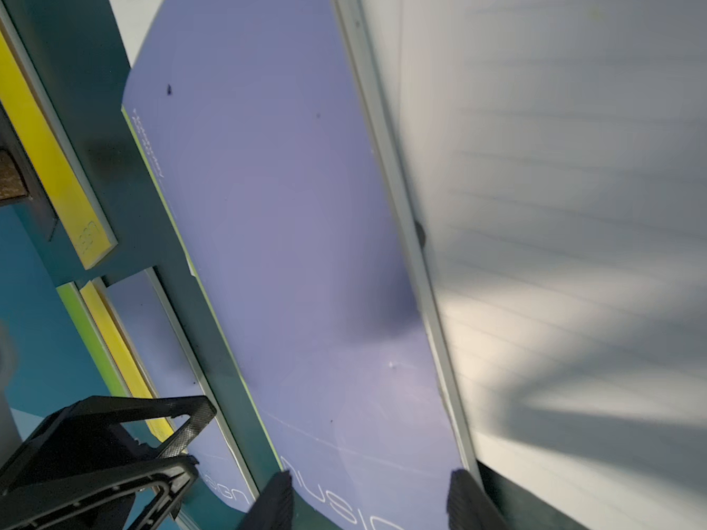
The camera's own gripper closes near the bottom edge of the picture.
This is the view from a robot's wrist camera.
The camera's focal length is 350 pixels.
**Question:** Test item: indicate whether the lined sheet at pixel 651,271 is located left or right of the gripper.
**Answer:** To grasp the lined sheet at pixel 651,271, the jaws have to slide right.

